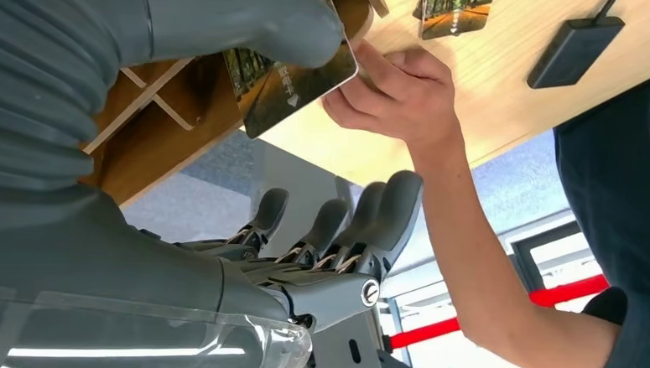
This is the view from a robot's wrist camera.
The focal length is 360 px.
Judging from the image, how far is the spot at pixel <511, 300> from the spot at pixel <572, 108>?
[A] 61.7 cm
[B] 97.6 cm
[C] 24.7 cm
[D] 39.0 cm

[C] 24.7 cm

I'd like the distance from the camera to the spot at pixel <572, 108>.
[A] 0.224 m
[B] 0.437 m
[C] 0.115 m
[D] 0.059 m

[B] 0.437 m

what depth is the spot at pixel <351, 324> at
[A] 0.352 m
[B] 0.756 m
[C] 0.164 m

[B] 0.756 m

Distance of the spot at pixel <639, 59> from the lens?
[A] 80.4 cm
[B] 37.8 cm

[B] 37.8 cm

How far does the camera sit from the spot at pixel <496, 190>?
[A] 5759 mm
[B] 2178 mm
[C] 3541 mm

[B] 2178 mm

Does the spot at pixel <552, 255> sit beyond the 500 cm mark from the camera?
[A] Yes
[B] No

[B] No

